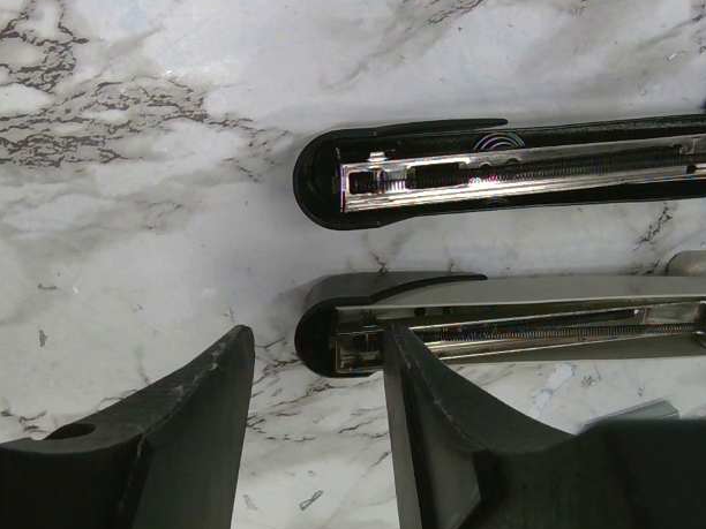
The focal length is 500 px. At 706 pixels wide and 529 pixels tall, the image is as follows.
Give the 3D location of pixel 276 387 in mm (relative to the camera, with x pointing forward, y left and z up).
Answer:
(185, 29, -46)

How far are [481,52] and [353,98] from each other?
41 mm

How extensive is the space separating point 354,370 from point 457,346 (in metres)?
0.033

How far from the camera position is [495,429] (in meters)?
0.073

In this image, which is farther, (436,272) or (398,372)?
(436,272)

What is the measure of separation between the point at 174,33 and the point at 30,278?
91 millimetres

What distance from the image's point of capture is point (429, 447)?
0.083 m

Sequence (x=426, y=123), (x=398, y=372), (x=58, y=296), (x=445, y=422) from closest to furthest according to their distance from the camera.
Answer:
(x=445, y=422) < (x=398, y=372) < (x=426, y=123) < (x=58, y=296)

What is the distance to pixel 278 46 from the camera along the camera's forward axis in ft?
0.474

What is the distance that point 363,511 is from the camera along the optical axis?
213 millimetres

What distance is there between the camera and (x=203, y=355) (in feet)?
0.369

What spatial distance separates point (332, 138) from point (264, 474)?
13.9cm

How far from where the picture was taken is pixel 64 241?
0.157 meters

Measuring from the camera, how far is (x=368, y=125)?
0.156 m

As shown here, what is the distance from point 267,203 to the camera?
0.161 meters

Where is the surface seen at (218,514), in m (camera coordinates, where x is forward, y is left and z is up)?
(0.103, 0.028, -0.053)

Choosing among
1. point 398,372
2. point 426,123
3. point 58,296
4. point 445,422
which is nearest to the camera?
point 445,422

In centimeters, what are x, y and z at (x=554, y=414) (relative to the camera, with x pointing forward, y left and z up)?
(20.5, -8.3, -6.2)

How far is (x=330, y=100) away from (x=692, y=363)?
0.179m

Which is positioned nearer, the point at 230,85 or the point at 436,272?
the point at 230,85

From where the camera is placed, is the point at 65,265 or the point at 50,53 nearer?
the point at 50,53

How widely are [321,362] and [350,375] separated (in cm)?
1.0

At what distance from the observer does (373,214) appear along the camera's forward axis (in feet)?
0.466
